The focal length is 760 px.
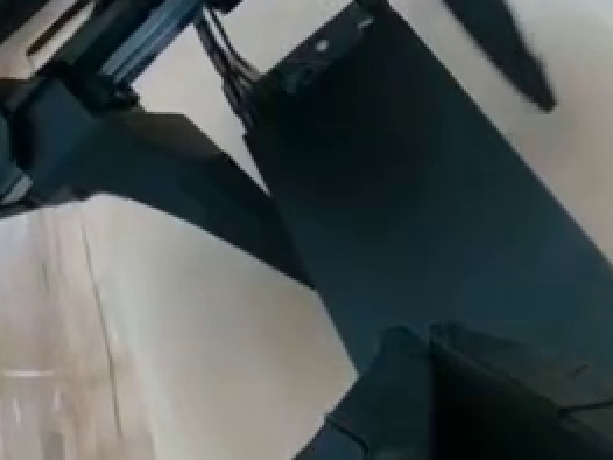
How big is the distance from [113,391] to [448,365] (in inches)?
7.38

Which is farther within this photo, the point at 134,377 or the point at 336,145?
the point at 134,377

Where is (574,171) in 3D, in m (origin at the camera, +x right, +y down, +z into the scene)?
(0.071, -0.015, 0.195)

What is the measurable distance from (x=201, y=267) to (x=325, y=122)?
0.081 m

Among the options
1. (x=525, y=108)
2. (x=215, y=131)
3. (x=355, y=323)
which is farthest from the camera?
(x=215, y=131)

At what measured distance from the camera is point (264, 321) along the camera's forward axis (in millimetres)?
231

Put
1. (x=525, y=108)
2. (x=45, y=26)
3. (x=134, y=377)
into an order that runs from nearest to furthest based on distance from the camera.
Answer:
1. (x=525, y=108)
2. (x=134, y=377)
3. (x=45, y=26)

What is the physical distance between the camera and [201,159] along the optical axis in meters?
0.196

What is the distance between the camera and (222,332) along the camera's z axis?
23.8 centimetres

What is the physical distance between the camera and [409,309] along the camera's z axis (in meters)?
0.162

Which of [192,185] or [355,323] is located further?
[192,185]

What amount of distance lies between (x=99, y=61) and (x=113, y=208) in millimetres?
117

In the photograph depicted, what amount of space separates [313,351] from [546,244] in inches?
3.29

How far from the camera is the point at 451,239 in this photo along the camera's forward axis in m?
0.165

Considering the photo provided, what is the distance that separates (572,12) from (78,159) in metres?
0.145

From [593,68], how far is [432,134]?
6.0 centimetres

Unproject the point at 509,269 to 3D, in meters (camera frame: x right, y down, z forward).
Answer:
(0.043, 0.008, 0.157)

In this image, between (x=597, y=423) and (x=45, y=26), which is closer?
(x=597, y=423)

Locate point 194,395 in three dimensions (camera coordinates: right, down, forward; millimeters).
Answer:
(-34, 50, 233)

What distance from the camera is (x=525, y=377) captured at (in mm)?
74

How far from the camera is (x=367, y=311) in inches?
6.52

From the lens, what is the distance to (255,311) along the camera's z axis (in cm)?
23.5

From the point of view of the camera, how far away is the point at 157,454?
0.231 m
